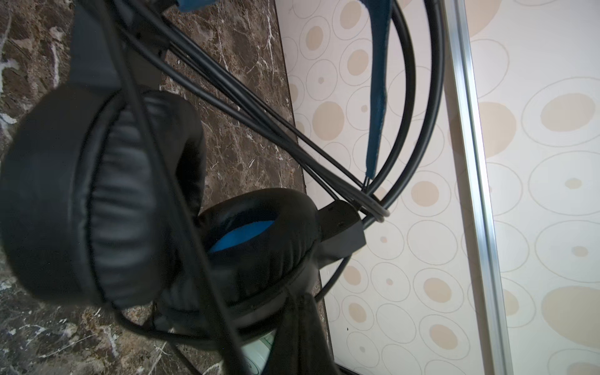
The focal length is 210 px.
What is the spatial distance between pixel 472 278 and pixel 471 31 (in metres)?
0.481

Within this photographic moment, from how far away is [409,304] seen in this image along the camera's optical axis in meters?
0.555

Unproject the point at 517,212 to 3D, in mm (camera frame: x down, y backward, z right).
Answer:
(50, -407, 422)

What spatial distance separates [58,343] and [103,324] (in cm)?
3.9

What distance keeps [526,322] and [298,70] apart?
77.9 cm

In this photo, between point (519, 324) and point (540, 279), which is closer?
point (540, 279)

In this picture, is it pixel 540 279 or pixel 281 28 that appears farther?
pixel 281 28

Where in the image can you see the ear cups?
(97, 195)

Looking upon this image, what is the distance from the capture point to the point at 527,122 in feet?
1.256

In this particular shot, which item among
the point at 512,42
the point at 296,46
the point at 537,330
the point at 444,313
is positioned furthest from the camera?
the point at 296,46

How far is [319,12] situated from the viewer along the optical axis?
1.925 feet

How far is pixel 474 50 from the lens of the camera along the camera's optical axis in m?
0.411

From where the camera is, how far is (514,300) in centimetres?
42.7

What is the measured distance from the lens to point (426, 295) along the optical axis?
527 millimetres

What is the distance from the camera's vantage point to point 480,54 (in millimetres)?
408

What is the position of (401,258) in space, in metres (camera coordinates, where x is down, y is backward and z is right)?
(0.181, -0.553, 0.268)

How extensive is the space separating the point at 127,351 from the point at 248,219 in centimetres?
30.4

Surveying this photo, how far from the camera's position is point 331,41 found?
22.91 inches
